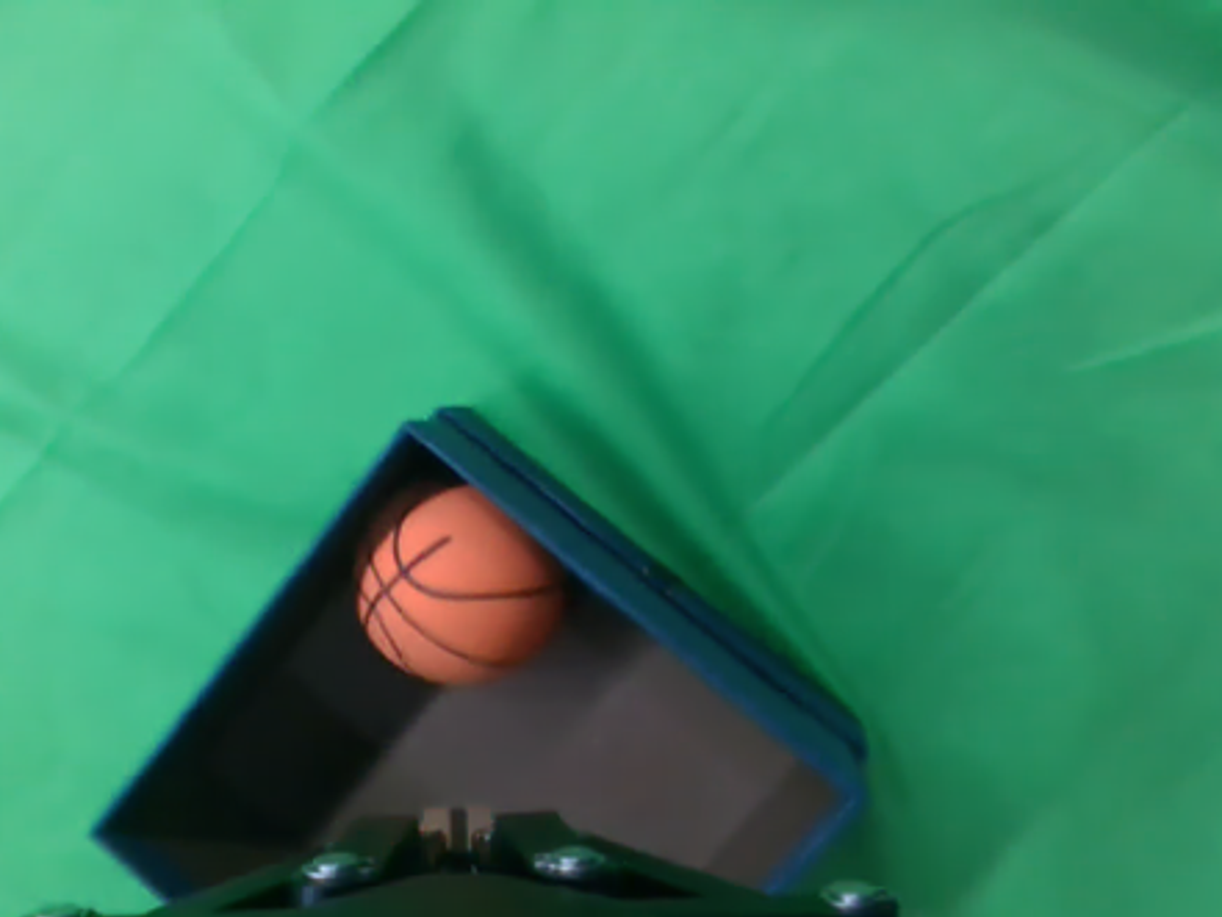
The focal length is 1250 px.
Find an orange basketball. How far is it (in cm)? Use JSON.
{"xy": [458, 585], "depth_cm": 33.2}
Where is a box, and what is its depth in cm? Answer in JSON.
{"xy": [655, 732], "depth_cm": 38.4}
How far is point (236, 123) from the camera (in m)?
0.395
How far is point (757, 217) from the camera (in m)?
0.368
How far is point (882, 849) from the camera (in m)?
0.377
